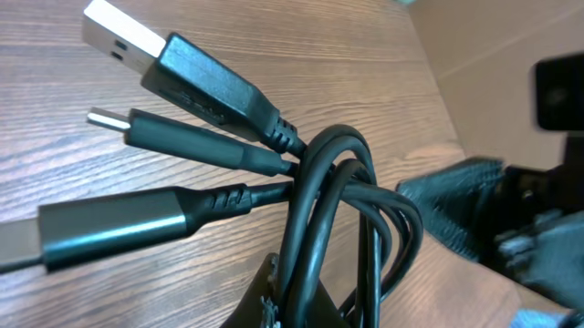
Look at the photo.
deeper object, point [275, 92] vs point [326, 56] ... point [326, 56]
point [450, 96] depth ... 0.739 m
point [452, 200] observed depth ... 0.170 m
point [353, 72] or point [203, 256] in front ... point [203, 256]
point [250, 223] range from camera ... 0.361 m
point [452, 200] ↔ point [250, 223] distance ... 0.244 m
